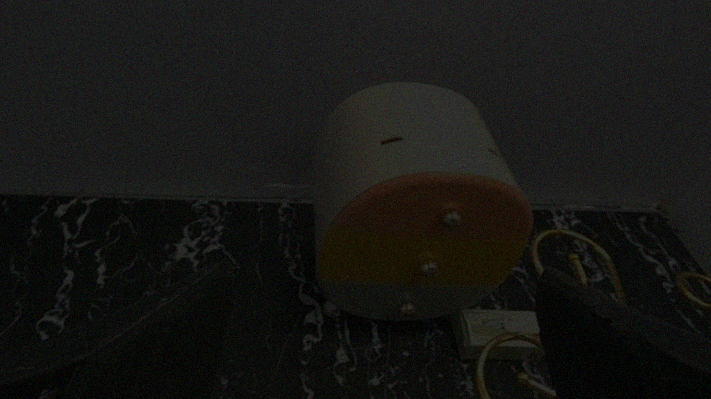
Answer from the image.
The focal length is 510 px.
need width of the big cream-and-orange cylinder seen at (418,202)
about 218 millimetres
